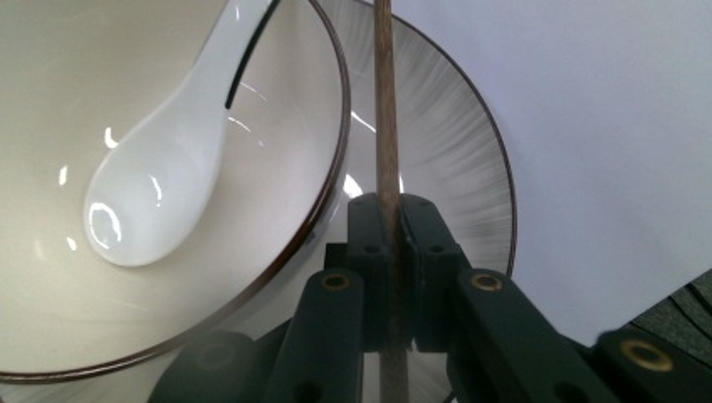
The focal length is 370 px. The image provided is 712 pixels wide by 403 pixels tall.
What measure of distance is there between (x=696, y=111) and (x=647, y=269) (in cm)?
7.9

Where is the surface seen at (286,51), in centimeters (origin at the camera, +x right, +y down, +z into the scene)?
(-1.9, -4.2, 10.3)

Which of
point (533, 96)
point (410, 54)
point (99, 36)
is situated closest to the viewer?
point (99, 36)

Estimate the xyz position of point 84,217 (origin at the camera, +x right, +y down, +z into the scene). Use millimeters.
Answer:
(-90, 5, 120)

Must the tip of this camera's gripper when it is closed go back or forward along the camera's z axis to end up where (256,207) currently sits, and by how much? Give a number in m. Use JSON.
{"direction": "forward", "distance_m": 0.021}

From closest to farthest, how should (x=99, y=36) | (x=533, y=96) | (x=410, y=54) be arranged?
(x=99, y=36)
(x=410, y=54)
(x=533, y=96)

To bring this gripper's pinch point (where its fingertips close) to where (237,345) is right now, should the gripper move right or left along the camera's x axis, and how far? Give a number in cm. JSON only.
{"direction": "left", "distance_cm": 2.8}

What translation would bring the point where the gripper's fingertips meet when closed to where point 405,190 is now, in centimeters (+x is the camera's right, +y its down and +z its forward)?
(1.1, -1.1, 3.1)

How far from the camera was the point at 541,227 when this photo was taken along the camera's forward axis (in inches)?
5.94

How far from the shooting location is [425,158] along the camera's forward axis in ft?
0.471

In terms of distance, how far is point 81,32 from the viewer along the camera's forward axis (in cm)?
11.0

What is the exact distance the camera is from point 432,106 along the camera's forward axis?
0.143 m

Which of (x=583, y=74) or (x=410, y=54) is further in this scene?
(x=583, y=74)

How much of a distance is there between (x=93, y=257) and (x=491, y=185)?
0.136 meters

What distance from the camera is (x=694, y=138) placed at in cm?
16.0

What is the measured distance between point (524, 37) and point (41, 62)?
0.193 meters

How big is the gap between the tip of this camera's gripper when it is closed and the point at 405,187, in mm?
35

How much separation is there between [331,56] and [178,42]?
59 mm

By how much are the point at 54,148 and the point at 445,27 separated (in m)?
0.169

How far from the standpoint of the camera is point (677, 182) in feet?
0.507

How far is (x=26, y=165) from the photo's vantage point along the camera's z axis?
0.360 feet

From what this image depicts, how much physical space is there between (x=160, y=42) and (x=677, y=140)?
0.692 feet

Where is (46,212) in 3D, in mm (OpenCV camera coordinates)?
(-97, 4, 114)

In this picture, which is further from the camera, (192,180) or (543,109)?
(543,109)

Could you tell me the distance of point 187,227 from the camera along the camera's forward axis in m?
0.115

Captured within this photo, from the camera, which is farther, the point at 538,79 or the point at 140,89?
the point at 538,79

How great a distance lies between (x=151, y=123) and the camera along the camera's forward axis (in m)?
0.119
